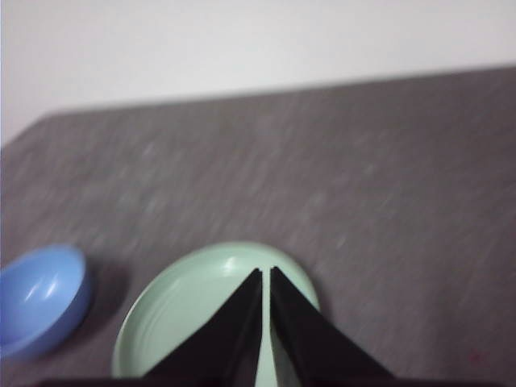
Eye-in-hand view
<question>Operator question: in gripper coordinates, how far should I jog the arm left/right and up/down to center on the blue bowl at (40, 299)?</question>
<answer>Move the gripper 27.1 centimeters to the left and 20.9 centimeters down.</answer>
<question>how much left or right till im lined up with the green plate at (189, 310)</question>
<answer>Looks like 8.0 centimeters to the left.</answer>
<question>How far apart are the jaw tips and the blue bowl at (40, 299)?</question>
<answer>I'd put it at 43.0 centimeters.</answer>
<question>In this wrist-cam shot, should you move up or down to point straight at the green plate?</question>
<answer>Shift down.</answer>
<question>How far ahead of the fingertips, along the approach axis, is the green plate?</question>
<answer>Roughly 21.5 centimeters ahead of the tips.</answer>
